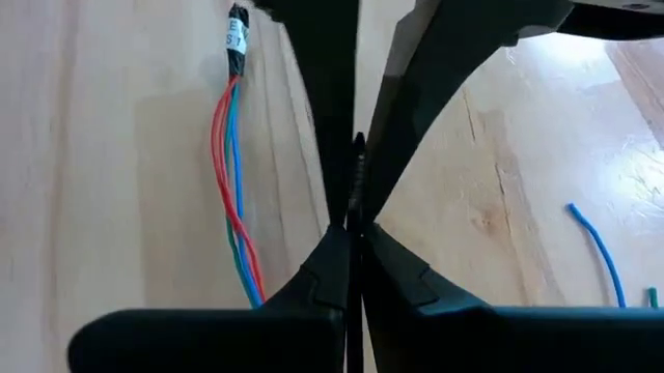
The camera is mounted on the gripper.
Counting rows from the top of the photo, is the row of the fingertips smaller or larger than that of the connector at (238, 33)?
larger

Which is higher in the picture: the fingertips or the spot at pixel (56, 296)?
the fingertips

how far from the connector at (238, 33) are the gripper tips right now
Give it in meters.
approx 0.138 meters

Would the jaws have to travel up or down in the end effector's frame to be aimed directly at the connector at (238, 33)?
up

